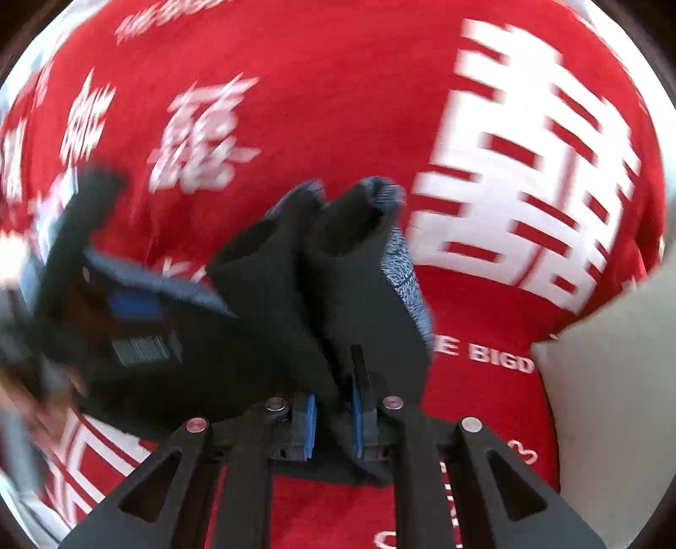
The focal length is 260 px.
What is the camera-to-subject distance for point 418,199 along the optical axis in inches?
9.04

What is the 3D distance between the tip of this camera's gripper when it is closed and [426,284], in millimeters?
196

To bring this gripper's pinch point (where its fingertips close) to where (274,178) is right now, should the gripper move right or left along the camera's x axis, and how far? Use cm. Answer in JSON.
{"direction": "left", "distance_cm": 6.0}

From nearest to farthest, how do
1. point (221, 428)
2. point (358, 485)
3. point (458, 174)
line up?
1. point (221, 428)
2. point (358, 485)
3. point (458, 174)

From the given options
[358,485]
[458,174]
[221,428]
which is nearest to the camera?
[221,428]

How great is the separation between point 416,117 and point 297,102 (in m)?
0.111

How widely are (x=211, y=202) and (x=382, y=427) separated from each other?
283mm

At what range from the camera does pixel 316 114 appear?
202 mm

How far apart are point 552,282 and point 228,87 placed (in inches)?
17.77

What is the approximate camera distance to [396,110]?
18.9 cm

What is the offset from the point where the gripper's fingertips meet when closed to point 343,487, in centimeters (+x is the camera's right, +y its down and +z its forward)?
(0.7, 13.7, 4.1)

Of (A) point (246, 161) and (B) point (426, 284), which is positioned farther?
(B) point (426, 284)

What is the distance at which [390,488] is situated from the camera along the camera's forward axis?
173mm

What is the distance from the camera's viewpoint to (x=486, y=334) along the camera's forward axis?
30.5 cm

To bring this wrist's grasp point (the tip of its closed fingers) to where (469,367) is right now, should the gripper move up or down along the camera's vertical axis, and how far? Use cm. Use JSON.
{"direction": "down", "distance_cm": 6.5}

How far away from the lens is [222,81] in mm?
194

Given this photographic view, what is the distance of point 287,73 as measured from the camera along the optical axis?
0.609 feet

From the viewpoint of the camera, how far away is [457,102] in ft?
0.553

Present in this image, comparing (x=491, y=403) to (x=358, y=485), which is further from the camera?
(x=491, y=403)

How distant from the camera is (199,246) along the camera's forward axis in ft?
1.035

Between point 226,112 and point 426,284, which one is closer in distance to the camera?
point 226,112

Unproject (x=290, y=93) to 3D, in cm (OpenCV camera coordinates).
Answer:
(-4.1, -18.2, 19.6)

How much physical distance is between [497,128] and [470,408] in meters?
0.291

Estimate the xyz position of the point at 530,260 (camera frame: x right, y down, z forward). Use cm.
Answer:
(23.2, -2.8, 24.1)

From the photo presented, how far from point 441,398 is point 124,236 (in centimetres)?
52.0

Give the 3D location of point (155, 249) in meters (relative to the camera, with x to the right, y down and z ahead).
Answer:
(-0.282, -0.056, 0.335)

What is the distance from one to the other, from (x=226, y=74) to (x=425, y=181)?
0.241 meters
